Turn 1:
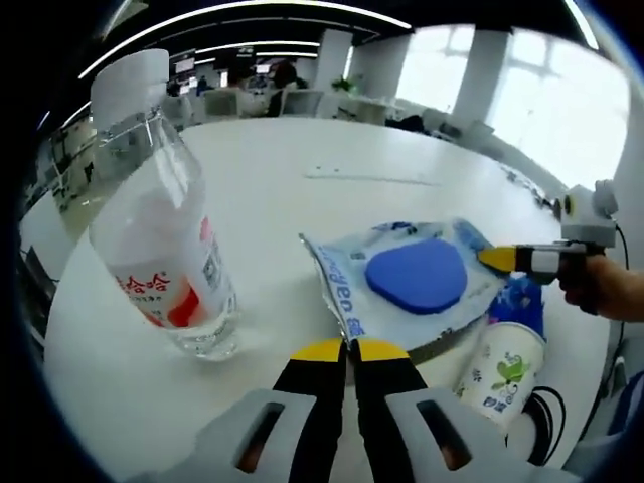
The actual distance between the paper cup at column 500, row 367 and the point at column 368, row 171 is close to 387 millimeters.
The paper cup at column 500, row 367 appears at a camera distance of 94 millimeters.
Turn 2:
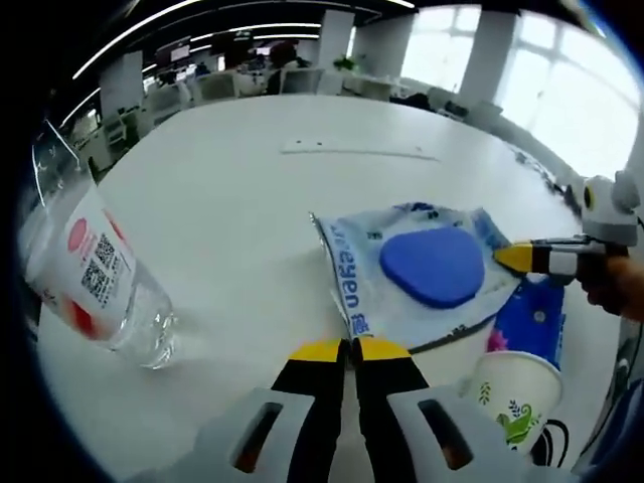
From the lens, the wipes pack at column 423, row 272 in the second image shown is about 155 millimeters away.
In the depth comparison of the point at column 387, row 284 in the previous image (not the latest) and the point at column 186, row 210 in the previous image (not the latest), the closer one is the point at column 186, row 210 in the previous image (not the latest).
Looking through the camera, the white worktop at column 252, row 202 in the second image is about 202 millimeters away.
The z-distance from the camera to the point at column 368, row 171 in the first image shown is 402 millimeters.
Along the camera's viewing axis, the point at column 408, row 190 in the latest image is 256 millimeters out.
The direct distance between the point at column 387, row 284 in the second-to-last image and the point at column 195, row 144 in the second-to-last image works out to 620 millimeters.
